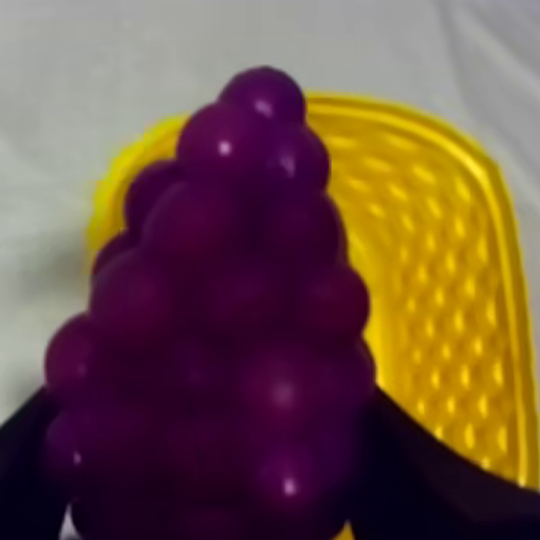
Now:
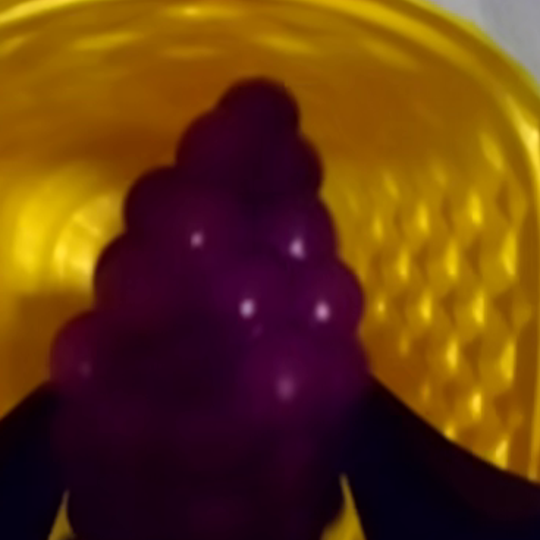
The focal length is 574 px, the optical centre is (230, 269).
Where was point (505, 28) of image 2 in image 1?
[470, 114]
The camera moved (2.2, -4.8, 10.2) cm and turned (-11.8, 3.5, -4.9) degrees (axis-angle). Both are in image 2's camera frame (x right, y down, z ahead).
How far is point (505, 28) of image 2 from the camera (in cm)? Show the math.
In image 1: (470, 114)
Lens distortion: too large to triangulate
Depth ≈ 23.0 cm
